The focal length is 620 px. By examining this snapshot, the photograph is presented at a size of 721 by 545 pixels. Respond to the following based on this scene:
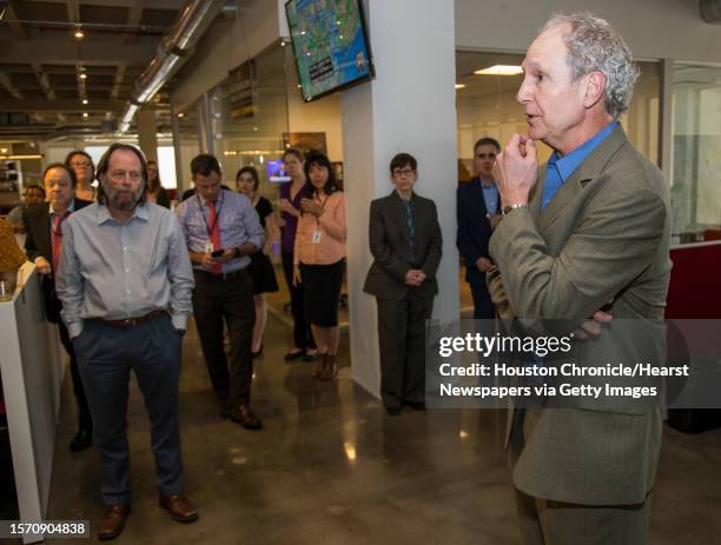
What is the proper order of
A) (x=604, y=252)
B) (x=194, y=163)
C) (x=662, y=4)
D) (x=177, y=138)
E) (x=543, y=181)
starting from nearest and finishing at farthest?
(x=604, y=252)
(x=543, y=181)
(x=194, y=163)
(x=662, y=4)
(x=177, y=138)

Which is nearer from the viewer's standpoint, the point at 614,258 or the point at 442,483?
the point at 614,258

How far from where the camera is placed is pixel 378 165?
4168 millimetres

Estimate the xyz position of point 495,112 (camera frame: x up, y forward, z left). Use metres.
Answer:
(1.91, 7.34, -1.61)

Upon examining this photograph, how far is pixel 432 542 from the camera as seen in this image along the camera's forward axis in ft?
8.79

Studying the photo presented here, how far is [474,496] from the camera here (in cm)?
305

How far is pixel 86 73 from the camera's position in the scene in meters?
11.9

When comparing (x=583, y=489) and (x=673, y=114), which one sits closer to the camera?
(x=583, y=489)

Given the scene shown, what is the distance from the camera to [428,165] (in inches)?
168

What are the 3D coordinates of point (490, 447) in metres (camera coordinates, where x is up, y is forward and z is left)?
(-1.02, 3.58, -0.76)

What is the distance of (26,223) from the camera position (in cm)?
382

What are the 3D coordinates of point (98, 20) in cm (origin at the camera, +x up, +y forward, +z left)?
(363, 887, 377)

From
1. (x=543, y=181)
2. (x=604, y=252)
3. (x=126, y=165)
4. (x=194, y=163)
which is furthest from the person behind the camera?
(x=194, y=163)

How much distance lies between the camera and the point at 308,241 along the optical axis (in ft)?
16.0

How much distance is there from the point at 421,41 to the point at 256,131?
398 cm

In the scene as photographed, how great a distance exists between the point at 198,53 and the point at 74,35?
1763 mm

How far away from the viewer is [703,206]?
820 cm

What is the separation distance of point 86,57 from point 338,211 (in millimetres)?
7113

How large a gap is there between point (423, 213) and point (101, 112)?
631 inches

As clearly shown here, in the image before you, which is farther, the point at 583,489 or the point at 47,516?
the point at 47,516

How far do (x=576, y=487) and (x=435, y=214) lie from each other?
2.97m

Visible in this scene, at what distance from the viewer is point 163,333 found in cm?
284

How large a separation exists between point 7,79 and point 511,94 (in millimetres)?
10317
